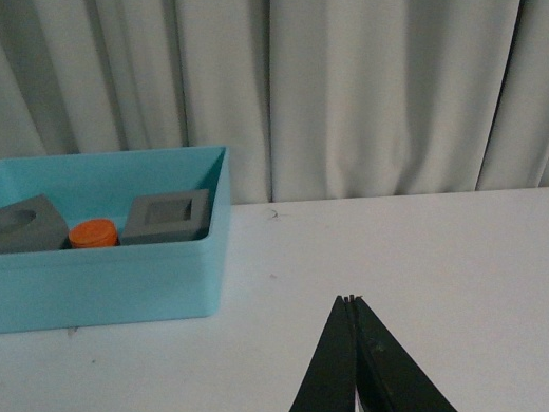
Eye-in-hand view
**Question:** What's the as-the-crow-flies distance from pixel (454, 205) to pixel (526, 71)?
(a) 20.3 centimeters (b) 13.6 centimeters
**Answer:** a

**Question:** Which is the more distant of pixel (250, 319) and pixel (246, 22)?
(a) pixel (250, 319) (b) pixel (246, 22)
**Answer:** b

**Question:** How far into the scene is pixel (454, 205), counting from the camera?
(a) 29.2 centimeters (b) 20.2 centimeters (c) 42.2 centimeters (d) 60.9 centimeters
**Answer:** d

**Question:** Tell me how far into the scene pixel (526, 71) sits, measured from the camera.
(a) 53.1 centimeters (b) 34.0 centimeters
**Answer:** a

**Question:** Is the separation between pixel (53, 169) and the camera under 35 centimeters?
(a) Yes (b) No
**Answer:** b

